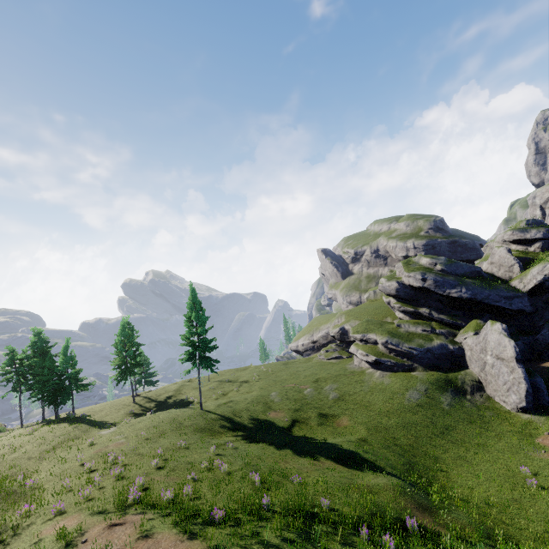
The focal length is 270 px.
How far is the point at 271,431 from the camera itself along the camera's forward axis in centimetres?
2805

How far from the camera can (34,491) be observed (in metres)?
18.7

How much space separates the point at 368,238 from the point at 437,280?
1672 inches

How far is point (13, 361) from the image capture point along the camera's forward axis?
41.9 m

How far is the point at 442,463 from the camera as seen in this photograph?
23312mm

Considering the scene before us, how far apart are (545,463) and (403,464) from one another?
1012cm

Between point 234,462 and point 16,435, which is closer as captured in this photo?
point 234,462

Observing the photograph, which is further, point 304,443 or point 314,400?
point 314,400

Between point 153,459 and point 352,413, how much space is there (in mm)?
20894

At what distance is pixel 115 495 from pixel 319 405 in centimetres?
2289

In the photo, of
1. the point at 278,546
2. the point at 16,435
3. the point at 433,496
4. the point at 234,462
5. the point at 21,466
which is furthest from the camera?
the point at 16,435

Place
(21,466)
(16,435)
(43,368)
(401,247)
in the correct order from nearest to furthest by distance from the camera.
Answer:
(21,466) < (16,435) < (43,368) < (401,247)

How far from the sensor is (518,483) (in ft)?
64.4

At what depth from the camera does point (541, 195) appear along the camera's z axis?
6303cm

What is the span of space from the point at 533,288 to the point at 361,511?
3448 cm

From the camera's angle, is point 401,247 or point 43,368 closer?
point 43,368

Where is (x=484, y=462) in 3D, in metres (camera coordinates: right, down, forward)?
(17.19, 15.43, 22.50)

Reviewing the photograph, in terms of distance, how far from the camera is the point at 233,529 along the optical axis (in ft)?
38.3

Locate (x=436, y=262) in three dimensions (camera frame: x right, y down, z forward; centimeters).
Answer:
(2397, -184, 4069)

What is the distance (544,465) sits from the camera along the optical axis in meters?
20.7

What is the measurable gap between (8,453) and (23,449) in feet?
3.84

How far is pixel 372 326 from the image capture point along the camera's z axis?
143ft

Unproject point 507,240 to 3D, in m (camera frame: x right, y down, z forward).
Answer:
(35.90, -5.22, 42.31)
